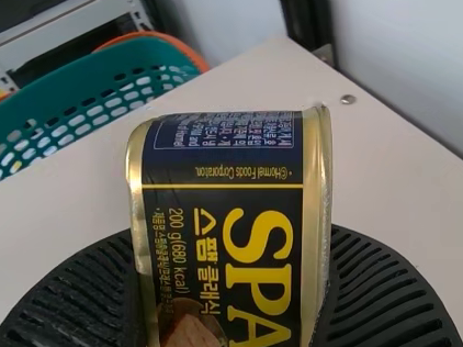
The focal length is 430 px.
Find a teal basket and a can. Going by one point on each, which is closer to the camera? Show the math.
Teal basket: at (111, 81), depth ≈ 69.4 cm
Can: at (230, 188), depth ≈ 9.3 cm
Depths: 9.3 < 69.4
Answer: can
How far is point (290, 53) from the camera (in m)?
0.50
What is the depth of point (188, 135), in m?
0.10
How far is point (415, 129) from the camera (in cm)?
37.8
